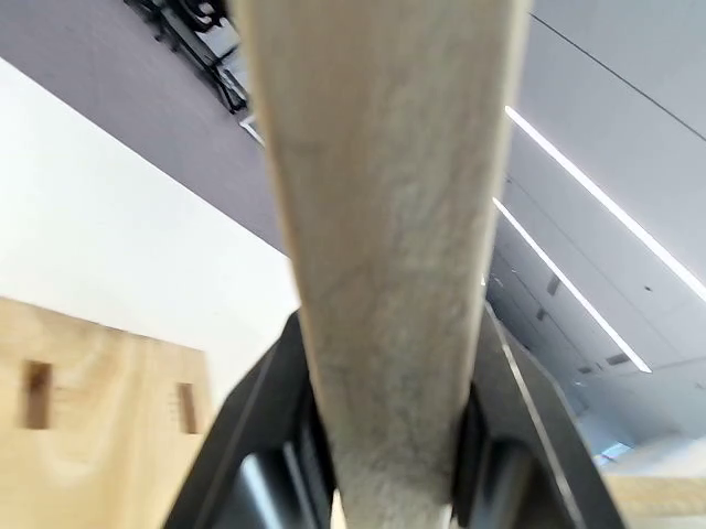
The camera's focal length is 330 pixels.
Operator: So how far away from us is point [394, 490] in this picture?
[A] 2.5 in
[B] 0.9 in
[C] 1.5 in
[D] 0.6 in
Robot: A
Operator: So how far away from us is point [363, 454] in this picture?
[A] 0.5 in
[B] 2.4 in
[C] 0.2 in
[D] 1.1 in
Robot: B
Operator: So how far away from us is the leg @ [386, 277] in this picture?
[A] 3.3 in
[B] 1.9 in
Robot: B
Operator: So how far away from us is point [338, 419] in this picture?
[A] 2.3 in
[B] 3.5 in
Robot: A
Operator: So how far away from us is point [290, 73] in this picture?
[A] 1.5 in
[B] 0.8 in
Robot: A
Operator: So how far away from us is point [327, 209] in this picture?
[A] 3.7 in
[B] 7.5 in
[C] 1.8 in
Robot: C
